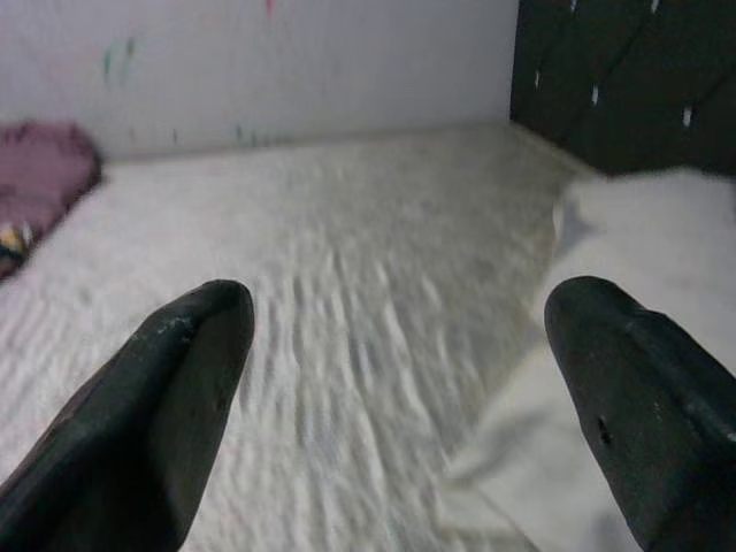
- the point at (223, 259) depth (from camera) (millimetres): 838
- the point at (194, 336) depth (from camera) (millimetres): 72
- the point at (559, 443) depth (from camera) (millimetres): 379
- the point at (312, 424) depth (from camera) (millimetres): 516
